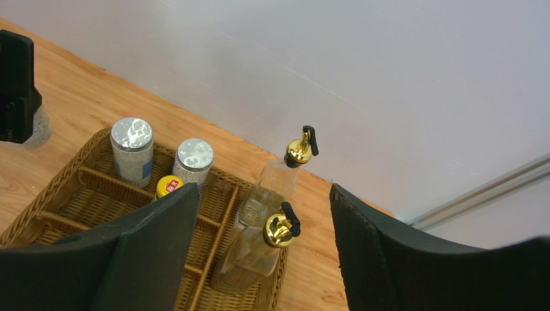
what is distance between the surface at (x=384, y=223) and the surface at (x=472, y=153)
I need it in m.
0.597 m
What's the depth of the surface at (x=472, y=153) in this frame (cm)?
55.8 cm
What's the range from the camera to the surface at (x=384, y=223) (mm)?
89 mm
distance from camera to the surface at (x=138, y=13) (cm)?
52.9 cm
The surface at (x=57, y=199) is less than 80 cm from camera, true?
yes
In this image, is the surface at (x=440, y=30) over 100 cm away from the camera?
no
